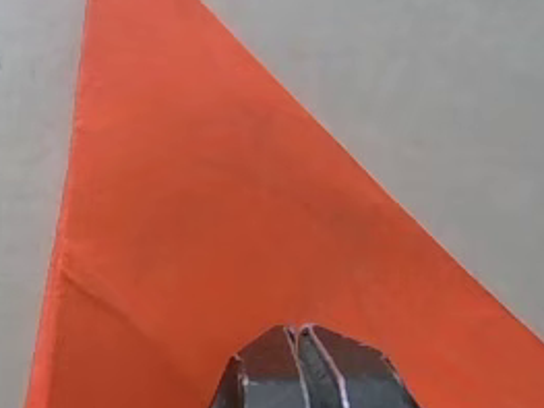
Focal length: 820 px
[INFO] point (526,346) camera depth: 11.5 cm
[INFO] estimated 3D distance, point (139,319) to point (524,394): 5.2 cm
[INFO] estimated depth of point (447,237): 12.5 cm
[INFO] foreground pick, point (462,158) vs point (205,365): Point (205,365)
